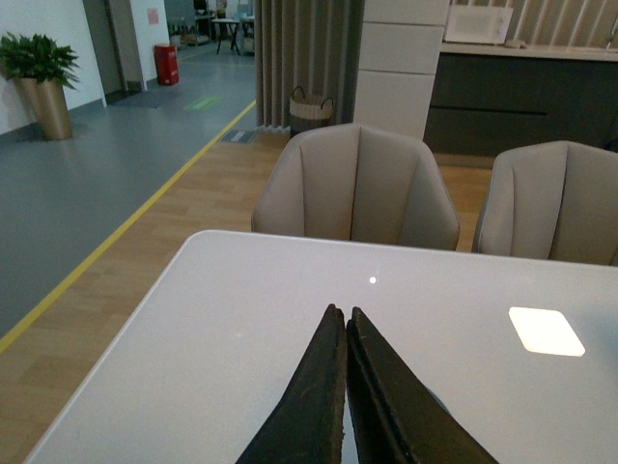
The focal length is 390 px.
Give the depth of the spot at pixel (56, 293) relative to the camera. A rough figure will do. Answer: Around 174cm.
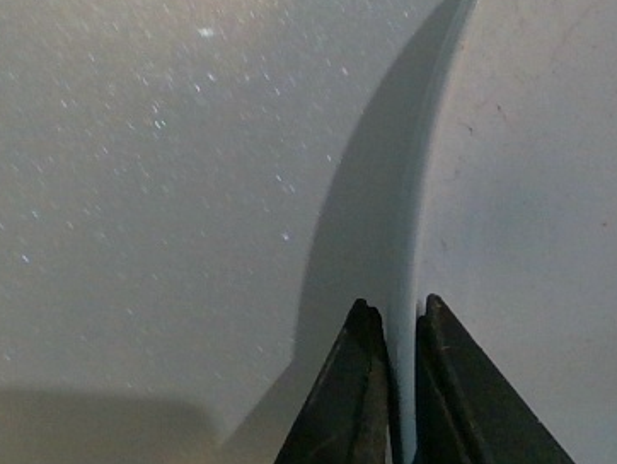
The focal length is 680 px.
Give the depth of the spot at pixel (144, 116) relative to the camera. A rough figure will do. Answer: Around 10cm.
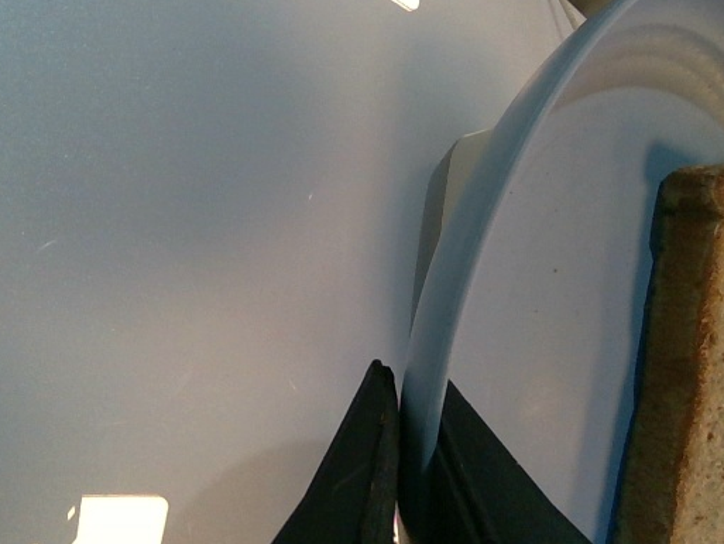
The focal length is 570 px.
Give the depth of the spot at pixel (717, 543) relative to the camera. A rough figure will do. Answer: Around 15cm.
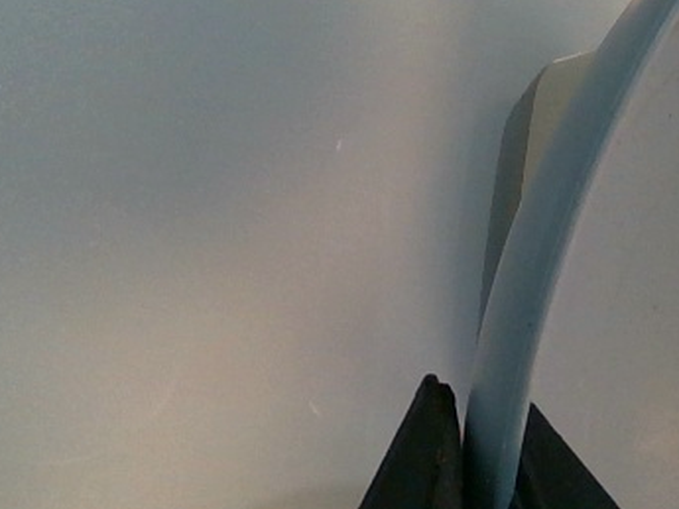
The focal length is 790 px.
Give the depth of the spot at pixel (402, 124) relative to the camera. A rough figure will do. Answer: Around 42cm.
